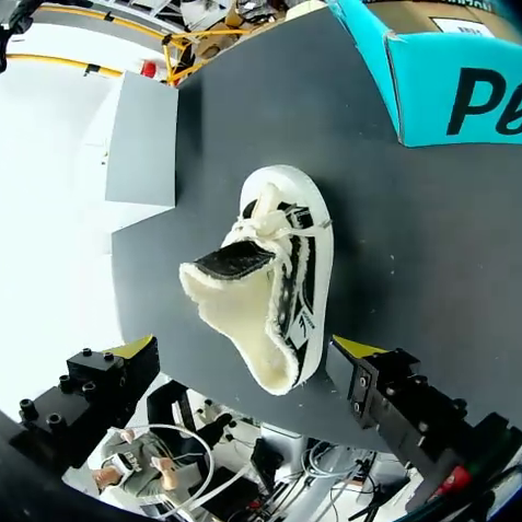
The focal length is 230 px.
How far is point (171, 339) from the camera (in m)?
0.46
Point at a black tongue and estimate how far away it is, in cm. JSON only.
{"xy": [243, 257], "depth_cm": 18.6}
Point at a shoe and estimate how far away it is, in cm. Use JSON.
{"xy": [285, 243], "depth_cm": 19.2}
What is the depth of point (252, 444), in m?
1.33
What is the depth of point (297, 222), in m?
0.20
